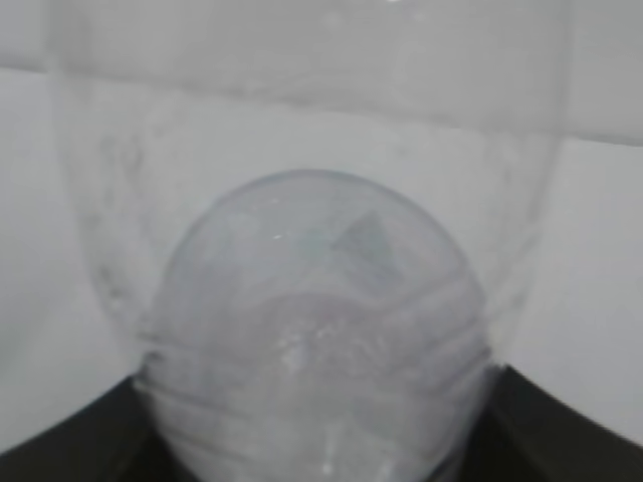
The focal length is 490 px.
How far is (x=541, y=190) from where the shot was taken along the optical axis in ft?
1.17

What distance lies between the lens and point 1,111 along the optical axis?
1.383 feet

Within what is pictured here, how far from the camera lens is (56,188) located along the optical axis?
1.128 ft

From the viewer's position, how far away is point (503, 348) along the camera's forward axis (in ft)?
0.83

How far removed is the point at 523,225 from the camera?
327 millimetres

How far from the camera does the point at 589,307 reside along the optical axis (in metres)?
0.28

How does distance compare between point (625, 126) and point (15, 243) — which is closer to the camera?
point (15, 243)

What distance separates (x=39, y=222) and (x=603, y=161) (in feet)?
1.34

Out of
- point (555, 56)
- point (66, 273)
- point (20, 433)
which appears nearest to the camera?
point (20, 433)

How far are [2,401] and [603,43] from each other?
0.44m

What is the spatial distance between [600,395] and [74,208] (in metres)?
0.32

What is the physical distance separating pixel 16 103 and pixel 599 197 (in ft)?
1.57

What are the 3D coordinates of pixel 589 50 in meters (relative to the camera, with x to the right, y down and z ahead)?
(0.203, -0.132, 0.381)

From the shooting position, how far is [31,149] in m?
0.38

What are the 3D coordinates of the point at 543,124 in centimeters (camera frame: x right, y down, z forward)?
(18.1, -8.2, 41.1)

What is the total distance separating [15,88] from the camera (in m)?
0.45

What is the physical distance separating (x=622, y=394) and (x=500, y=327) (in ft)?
0.20

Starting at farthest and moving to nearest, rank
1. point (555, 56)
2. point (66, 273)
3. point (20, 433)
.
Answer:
point (555, 56) → point (66, 273) → point (20, 433)

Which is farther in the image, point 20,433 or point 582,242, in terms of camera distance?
point 582,242

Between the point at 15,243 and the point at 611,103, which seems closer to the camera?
the point at 15,243

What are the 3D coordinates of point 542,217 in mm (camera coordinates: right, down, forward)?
(147, -4, 334)

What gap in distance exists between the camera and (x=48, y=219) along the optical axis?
1.046 ft

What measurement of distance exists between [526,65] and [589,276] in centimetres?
18.2
